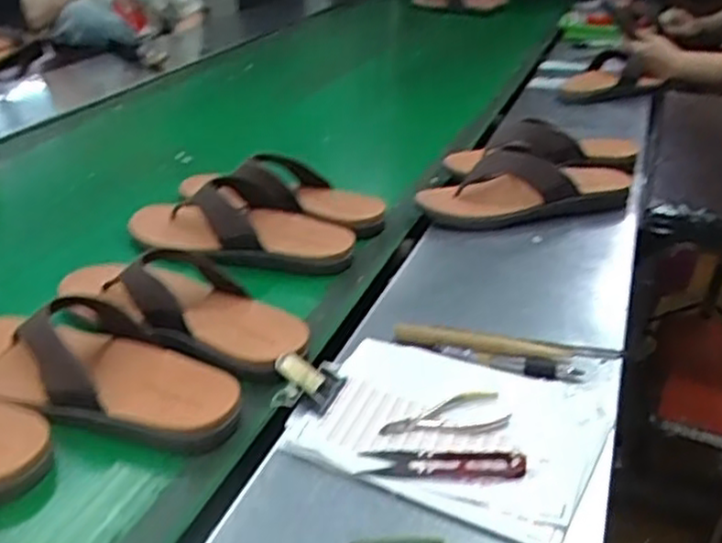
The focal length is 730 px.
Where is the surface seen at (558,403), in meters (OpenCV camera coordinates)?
(0.163, 0.109, 0.604)

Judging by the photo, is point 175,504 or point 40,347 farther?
point 40,347

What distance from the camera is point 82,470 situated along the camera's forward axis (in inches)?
23.65

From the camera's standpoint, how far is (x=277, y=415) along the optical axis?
24.02 inches

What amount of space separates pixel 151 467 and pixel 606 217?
2.056ft

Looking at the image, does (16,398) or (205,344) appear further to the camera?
(205,344)

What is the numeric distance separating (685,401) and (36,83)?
5.780ft

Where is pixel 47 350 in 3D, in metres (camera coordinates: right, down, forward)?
(-0.264, 0.067, 0.616)

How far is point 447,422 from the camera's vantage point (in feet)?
1.889

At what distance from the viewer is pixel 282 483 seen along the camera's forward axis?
528 mm

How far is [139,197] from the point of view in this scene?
1224 mm

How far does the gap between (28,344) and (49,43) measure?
1664 mm

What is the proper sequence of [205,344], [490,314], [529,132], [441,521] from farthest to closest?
[529,132]
[490,314]
[205,344]
[441,521]

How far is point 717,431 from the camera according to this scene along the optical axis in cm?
138.4

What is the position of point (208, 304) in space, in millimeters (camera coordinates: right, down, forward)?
(-157, 33, 753)

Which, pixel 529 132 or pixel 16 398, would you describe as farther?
pixel 529 132

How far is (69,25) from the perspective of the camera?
2039 mm

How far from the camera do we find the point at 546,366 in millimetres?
644

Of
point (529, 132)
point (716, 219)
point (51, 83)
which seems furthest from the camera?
point (51, 83)

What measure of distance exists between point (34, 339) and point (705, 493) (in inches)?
47.85

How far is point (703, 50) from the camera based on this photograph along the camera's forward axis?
146.7 centimetres

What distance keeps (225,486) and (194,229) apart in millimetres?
430

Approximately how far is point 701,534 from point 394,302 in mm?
885
